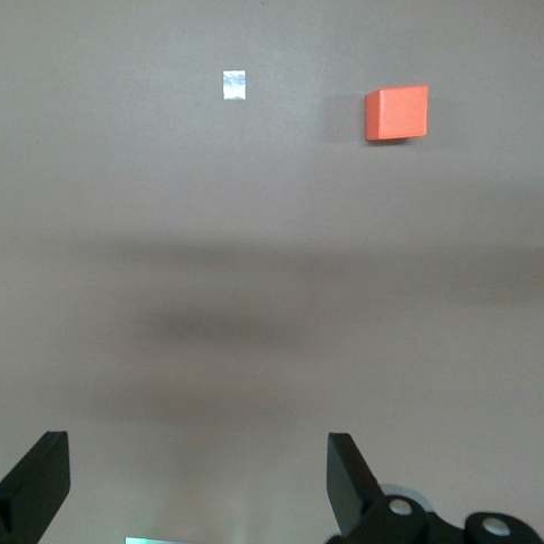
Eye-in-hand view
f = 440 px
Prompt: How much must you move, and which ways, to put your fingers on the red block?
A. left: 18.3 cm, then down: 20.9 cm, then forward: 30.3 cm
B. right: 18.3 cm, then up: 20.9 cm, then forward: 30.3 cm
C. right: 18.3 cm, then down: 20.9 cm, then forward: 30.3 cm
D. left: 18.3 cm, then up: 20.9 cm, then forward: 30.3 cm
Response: B. right: 18.3 cm, then up: 20.9 cm, then forward: 30.3 cm

